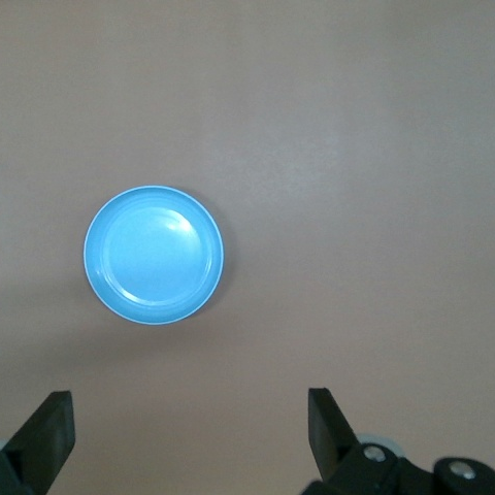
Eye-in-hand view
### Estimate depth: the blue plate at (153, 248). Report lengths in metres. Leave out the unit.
0.580

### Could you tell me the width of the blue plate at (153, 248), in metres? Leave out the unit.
0.196

